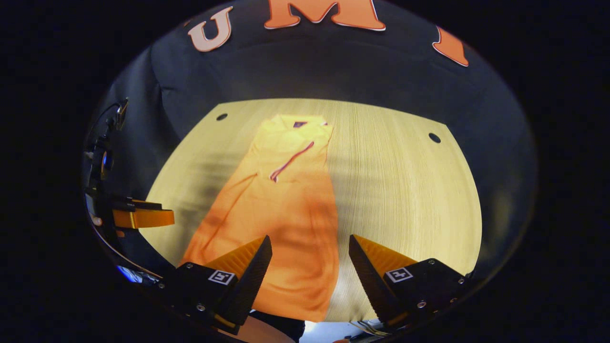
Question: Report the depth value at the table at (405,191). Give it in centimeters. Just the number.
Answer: 28

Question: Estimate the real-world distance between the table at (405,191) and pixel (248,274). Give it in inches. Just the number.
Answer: 13

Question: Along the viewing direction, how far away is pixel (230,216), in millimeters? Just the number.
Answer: 273

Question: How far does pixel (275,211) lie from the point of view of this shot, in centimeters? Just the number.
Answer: 28

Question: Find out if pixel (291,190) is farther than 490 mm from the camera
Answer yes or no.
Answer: no

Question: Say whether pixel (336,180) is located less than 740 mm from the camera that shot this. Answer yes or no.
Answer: yes

